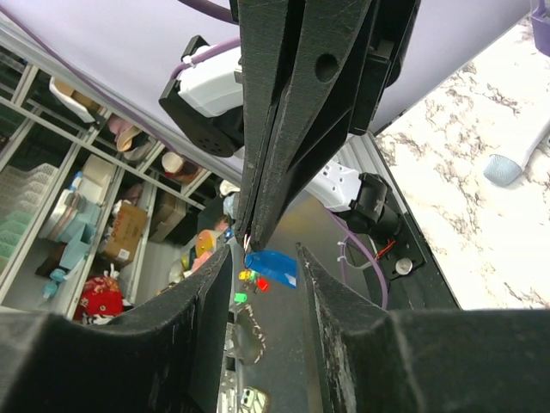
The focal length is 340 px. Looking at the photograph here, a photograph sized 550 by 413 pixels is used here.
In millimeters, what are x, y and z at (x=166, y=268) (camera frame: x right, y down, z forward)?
(-942, 505, 2856)

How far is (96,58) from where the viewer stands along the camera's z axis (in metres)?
0.622

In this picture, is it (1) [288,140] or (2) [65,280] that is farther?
(2) [65,280]

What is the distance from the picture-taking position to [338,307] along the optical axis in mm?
80

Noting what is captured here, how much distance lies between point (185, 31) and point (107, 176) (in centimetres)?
221.1

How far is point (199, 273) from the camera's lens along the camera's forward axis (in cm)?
11.0

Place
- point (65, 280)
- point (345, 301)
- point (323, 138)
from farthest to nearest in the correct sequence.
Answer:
point (65, 280) → point (323, 138) → point (345, 301)

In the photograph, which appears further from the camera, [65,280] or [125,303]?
[65,280]

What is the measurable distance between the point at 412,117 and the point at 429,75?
0.349 ft

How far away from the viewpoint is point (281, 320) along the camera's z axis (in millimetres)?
737

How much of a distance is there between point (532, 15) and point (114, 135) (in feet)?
8.084

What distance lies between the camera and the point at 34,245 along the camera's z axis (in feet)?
7.128

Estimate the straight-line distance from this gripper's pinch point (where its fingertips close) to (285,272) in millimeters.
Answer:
19

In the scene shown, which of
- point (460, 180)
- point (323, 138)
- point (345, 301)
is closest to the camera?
point (345, 301)

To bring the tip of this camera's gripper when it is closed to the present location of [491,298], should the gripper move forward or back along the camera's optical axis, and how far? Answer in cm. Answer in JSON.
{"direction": "forward", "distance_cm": 30.9}

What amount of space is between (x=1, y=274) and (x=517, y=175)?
6.889 feet

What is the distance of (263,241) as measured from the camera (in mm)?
149

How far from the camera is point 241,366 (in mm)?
766

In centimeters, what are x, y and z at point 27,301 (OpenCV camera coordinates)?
(-148.3, 55.1, 197.4)

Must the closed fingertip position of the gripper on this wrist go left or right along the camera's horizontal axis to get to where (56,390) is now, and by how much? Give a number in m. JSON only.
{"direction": "left", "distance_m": 0.018}

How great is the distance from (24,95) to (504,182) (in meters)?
2.563

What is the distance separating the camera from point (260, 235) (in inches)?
5.69

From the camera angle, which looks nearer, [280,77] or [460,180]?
[280,77]

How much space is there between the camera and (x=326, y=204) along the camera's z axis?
54.1 centimetres

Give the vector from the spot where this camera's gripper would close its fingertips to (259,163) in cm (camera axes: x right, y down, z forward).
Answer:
(-0.1, -3.7, -1.3)

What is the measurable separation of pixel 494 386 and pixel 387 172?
71.2cm

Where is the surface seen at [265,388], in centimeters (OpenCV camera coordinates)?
(-2.3, 36.7, 68.4)
